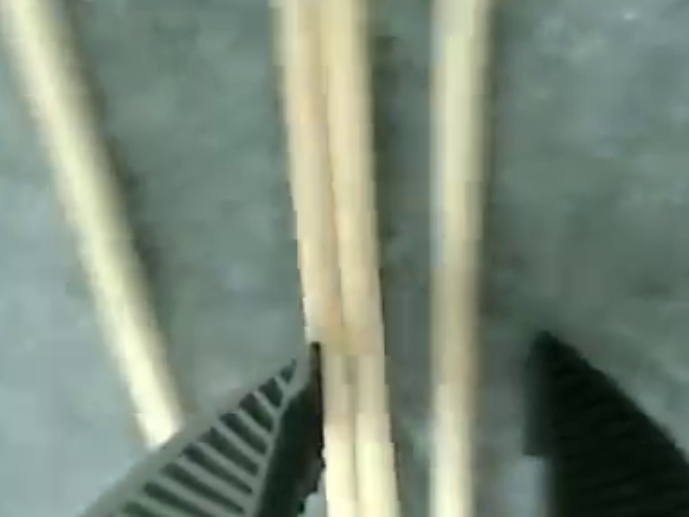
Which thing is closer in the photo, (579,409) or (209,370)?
(579,409)

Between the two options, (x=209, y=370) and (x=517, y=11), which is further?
(x=209, y=370)

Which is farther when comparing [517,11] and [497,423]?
[497,423]

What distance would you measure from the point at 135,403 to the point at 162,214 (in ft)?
0.115

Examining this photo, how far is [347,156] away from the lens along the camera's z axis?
0.380ft

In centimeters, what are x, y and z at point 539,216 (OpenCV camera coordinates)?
(2.7, -0.6, 11.4)

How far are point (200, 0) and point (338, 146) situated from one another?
0.027 metres

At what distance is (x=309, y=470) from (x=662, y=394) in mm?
54

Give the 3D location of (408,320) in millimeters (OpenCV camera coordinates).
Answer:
(10, 10, 128)

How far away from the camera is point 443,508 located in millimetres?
140

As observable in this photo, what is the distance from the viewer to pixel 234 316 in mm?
132

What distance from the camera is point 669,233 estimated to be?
0.111 meters

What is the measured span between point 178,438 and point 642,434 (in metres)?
0.057

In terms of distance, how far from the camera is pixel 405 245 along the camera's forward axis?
123 millimetres

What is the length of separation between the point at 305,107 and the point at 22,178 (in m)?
0.045

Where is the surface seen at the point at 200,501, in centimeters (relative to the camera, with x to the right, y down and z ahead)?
(-1.6, 2.7, 9.4)

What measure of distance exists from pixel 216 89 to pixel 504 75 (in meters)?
0.040

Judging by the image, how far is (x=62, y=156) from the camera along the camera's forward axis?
4.84 inches

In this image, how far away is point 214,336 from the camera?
5.30 inches

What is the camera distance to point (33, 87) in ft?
0.391

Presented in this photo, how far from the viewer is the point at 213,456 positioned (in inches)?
3.98
